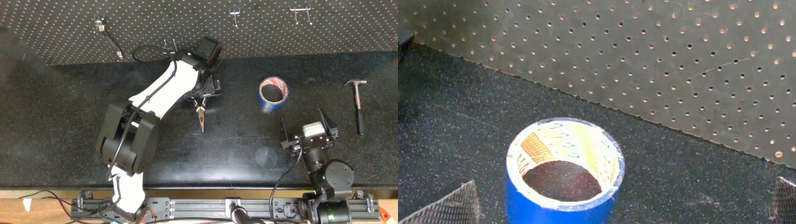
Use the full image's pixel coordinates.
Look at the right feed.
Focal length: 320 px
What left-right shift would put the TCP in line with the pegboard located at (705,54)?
Right 7.9 centimeters

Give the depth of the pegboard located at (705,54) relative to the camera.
33.6 centimeters

